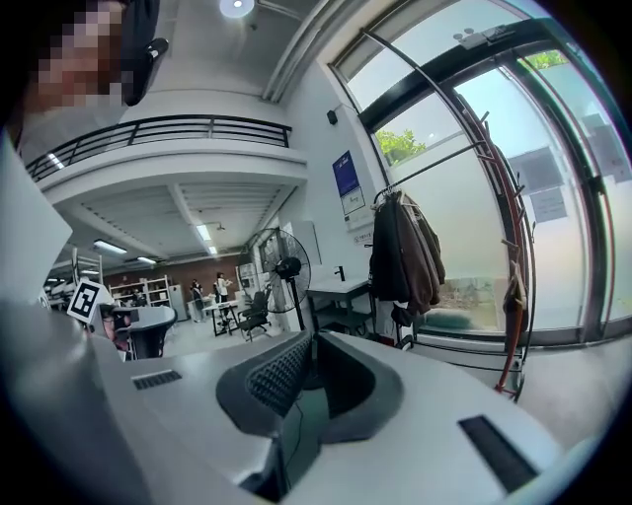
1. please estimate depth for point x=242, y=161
165.0 centimeters.
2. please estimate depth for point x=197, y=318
450.1 centimeters.
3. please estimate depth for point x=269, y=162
185.2 centimeters.
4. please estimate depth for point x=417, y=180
120.7 centimeters.
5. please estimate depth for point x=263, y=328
312.8 centimeters.
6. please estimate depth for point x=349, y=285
135.4 centimeters.
